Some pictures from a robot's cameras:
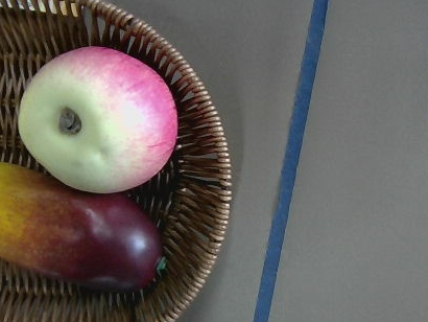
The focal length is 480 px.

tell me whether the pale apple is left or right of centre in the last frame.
left
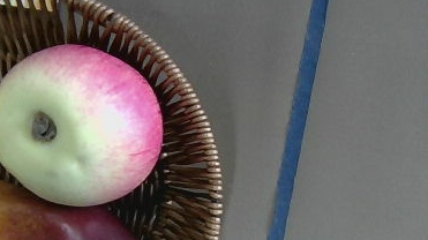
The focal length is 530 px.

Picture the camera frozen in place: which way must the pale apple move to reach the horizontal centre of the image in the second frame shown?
right
